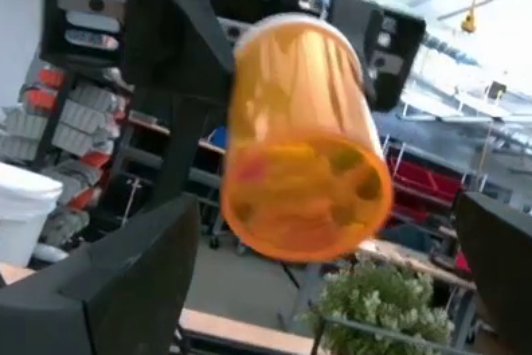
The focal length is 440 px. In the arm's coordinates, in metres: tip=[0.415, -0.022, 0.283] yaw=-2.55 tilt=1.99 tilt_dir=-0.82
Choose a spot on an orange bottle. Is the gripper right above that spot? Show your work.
Orange bottle: at (305, 191)
Where the gripper would land: (323, 219)
Error right in the image ≈ -0.006 m
Error up in the image ≈ -0.008 m, after correcting for the viewing angle (in raw pixels, the point is above the landing spot)
Image right, in the arm's axes = (cos(yaw), sin(yaw)) = (cos(-2.55), sin(-2.55)) = (-0.830, -0.558)
Image up, in the arm's axes = (-sin(yaw), cos(yaw)) = (0.558, -0.830)
Move = error right × image right + error up × image up = -0.006 × (-0.830, -0.558) + (-0.008) × (0.558, -0.830) = (0.001, 0.010) m
Goal = tip + move = (0.415, -0.022) + (0.001, 0.010) = (0.416, -0.012) m
Distance to move = √(0.001² + 0.010²) = 0.010 m
Lined up (within 0.02 m)? 0.010 < 0.02, so yes
